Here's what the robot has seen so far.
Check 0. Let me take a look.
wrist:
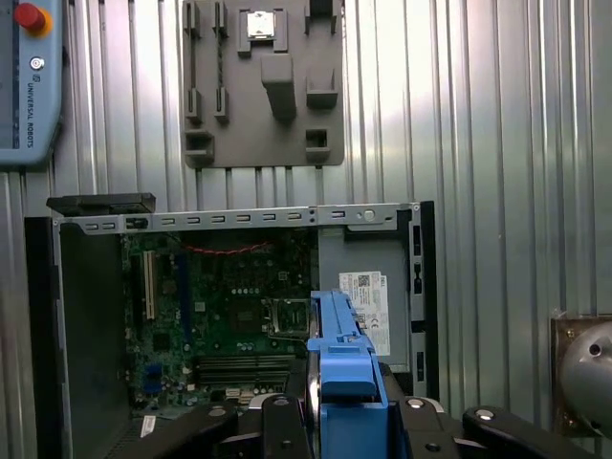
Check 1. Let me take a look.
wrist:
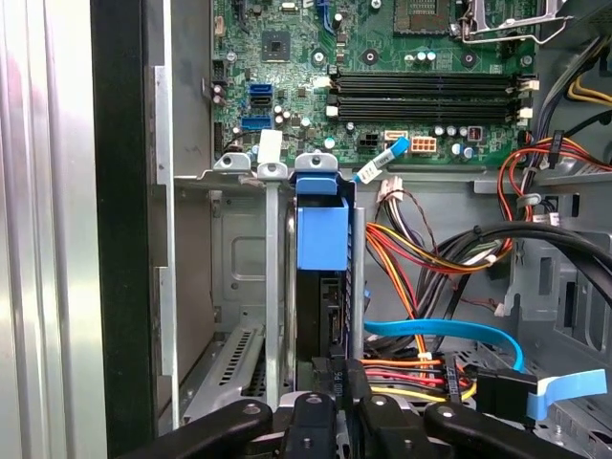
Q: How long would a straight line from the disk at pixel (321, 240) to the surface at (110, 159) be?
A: About 86 millimetres.
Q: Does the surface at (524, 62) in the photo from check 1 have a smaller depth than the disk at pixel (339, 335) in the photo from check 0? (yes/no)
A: No.
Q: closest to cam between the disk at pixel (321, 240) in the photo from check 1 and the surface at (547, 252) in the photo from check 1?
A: The disk at pixel (321, 240) in the photo from check 1.
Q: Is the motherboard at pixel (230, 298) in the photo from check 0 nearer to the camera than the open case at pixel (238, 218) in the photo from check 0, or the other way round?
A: The open case.
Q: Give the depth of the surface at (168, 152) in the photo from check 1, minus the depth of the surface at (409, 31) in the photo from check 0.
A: -347 millimetres.
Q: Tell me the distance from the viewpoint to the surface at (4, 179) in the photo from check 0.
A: About 500 millimetres.
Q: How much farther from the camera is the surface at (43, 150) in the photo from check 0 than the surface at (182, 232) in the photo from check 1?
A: 234 millimetres.
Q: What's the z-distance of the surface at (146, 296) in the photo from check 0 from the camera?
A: About 472 millimetres.
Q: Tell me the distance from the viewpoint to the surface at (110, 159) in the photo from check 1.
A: About 139 millimetres.
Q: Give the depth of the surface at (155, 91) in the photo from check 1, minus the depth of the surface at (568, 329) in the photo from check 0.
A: -348 millimetres.
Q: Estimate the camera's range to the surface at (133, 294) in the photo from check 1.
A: About 143 millimetres.
